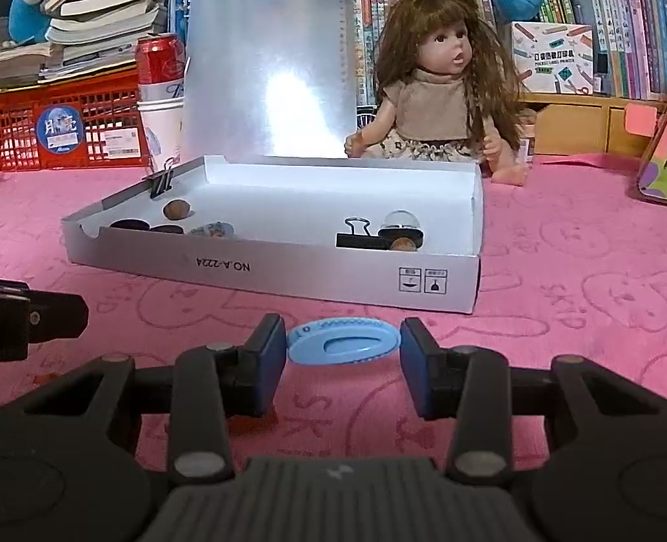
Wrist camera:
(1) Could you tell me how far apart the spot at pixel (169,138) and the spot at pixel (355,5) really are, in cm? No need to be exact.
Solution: approx. 30 centimeters
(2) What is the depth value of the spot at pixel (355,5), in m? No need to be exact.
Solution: approx. 0.56 meters
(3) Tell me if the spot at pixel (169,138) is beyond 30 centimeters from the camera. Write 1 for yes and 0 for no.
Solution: 1
